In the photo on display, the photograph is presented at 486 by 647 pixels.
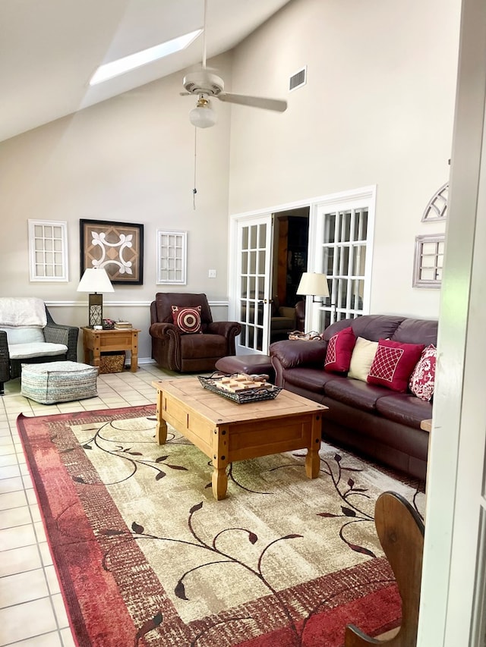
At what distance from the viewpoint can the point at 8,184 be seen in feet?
17.6

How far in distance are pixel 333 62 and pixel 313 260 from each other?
6.48 ft

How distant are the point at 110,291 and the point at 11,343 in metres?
1.20

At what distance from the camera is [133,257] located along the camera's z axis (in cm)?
610

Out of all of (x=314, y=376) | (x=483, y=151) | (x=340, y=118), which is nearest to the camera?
(x=483, y=151)

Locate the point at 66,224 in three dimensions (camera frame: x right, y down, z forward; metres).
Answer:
(-2.18, -1.22, 5.70)

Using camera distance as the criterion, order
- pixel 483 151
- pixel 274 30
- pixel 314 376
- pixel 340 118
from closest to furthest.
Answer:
pixel 483 151
pixel 314 376
pixel 340 118
pixel 274 30

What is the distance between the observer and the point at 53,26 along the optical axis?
2.88m

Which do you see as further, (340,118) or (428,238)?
(340,118)

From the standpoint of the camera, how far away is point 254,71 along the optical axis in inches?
234

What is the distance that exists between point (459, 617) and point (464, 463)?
0.71 ft

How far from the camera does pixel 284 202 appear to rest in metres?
5.47

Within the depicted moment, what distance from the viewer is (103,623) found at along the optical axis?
159 cm

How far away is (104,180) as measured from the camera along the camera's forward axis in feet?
19.3

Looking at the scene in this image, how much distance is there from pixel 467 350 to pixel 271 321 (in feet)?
18.4

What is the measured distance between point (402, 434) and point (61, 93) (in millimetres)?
4353

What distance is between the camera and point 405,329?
11.4ft

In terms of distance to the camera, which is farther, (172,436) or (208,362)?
(208,362)

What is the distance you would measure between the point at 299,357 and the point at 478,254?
328 centimetres

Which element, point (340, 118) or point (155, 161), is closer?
point (340, 118)

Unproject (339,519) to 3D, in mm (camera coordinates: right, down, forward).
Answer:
(482, 983, 2316)

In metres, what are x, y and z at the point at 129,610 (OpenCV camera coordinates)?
(-0.41, 1.03, 1.65)

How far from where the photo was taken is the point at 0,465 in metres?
2.86
